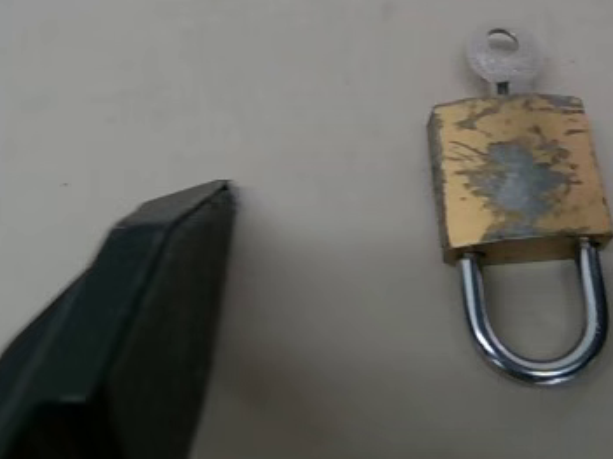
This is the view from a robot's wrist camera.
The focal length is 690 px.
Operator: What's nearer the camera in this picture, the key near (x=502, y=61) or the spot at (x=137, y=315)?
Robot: The spot at (x=137, y=315)
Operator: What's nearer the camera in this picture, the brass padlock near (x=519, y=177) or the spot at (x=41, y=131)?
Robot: The brass padlock near (x=519, y=177)
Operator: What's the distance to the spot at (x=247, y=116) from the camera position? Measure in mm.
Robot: 114 mm
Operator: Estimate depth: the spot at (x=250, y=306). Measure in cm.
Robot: 10.3 cm
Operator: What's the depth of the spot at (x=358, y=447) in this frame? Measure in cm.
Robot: 9.4 cm
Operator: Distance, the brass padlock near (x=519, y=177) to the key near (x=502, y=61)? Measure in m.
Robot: 0.025 m
